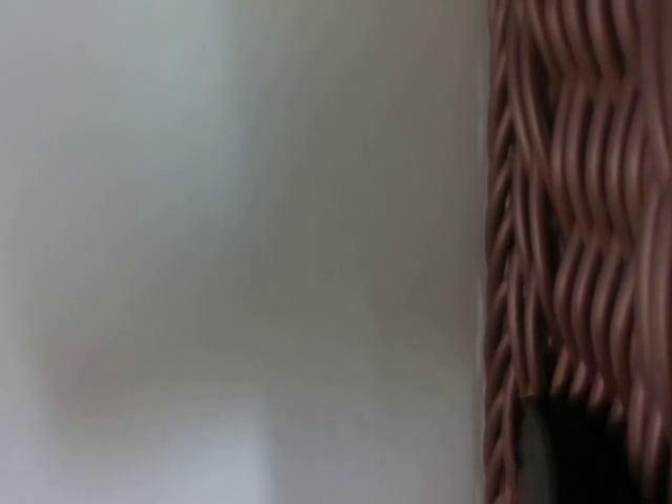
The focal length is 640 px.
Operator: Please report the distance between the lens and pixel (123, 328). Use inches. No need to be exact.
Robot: ~4 in
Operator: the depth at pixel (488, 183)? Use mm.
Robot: ~138 mm
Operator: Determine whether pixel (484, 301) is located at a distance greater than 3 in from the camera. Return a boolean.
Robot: true
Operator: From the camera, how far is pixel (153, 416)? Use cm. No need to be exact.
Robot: ~12 cm
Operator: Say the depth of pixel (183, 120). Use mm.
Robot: ~112 mm
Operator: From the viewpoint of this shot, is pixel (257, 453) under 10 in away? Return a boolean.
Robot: true
